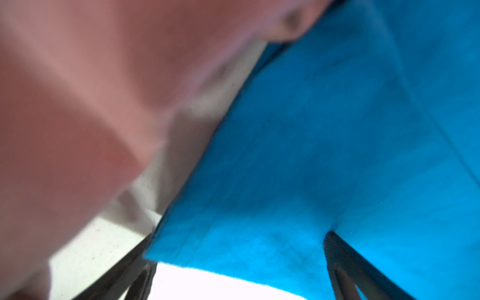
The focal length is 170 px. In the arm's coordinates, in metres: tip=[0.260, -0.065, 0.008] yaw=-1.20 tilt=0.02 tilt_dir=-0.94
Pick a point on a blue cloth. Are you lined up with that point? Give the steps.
Blue cloth: at (344, 147)
Where the gripper would land: (239, 244)
Error right in the image ≈ 0.044 m
Error up in the image ≈ 0.057 m
Image right, in the arm's axes = (cos(yaw), sin(yaw)) = (cos(-1.20), sin(-1.20)) = (0.362, -0.932)
Image up, in the arm's axes = (-sin(yaw), cos(yaw)) = (0.932, 0.362)
Move = error right · image right + error up · image up = 0.044 · (0.362, -0.932) + 0.057 · (0.932, 0.362) = (0.069, -0.020) m
Target = tip + move = (0.260, -0.065) + (0.069, -0.020) = (0.329, -0.085) m
Length of the move = √(0.069² + (-0.020)²) = 0.072 m
Lined up (within 0.02 m)? 0.072 ≥ 0.02, so no
